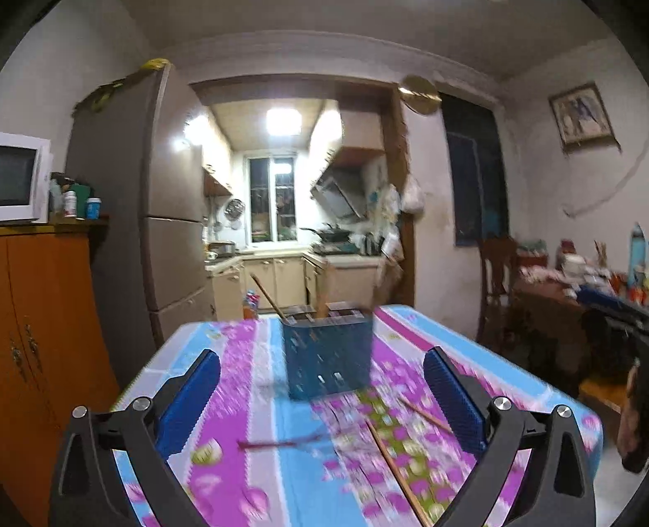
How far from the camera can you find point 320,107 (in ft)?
7.569

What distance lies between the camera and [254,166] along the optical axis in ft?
11.678

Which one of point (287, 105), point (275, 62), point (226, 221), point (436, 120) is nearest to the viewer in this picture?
point (275, 62)

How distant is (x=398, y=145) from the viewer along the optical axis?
161.3 cm

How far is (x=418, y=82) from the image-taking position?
1505 mm

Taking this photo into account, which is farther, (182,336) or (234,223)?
(234,223)

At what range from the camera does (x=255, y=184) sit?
360.8cm

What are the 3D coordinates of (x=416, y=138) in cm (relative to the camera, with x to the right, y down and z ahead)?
(65.1, -88.9, 157.8)

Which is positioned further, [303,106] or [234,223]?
[234,223]

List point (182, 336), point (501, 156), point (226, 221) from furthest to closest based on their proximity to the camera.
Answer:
point (226, 221), point (501, 156), point (182, 336)

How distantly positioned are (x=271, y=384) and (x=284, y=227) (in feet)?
11.478

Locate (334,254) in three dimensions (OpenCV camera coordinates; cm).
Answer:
(9.5, -8.0, 240.1)

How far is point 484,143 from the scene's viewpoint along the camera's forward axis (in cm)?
182.1

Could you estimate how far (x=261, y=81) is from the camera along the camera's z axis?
4.472 ft

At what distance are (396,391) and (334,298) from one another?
1.485 metres

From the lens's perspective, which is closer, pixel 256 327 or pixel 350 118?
pixel 256 327

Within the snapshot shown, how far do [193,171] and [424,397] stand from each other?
133.2 centimetres

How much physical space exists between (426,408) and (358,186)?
7.753 ft

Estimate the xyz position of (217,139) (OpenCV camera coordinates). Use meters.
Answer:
(-1.168, -1.381, 2.400)

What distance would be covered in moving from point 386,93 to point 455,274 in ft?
4.785

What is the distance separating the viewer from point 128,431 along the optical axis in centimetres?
4.5

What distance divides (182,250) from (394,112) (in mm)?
1626

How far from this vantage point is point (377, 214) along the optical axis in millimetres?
2184
